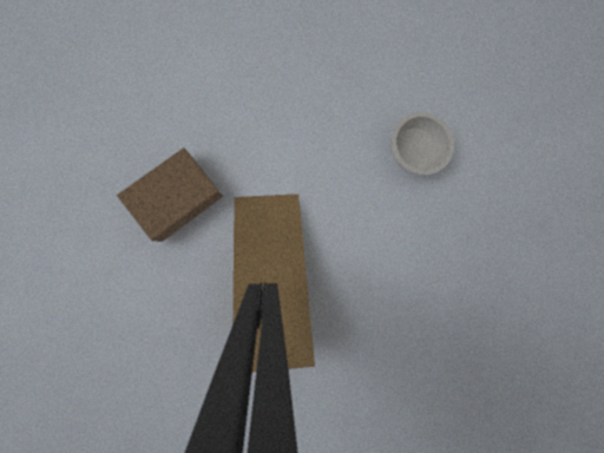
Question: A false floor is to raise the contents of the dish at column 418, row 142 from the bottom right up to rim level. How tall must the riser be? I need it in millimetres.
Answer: Approximately 13 mm

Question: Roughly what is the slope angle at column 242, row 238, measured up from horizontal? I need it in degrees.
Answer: Approximately 21°

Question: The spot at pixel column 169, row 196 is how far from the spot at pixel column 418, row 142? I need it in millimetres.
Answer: Approximately 199 mm

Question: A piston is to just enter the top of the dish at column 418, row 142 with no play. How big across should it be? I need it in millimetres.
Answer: Approximately 43 mm

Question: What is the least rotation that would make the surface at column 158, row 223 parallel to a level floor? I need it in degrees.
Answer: Approximately 1°

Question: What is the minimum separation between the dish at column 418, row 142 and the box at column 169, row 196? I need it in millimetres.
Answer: Approximately 135 mm

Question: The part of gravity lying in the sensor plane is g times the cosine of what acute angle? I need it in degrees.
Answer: Approximately 83°

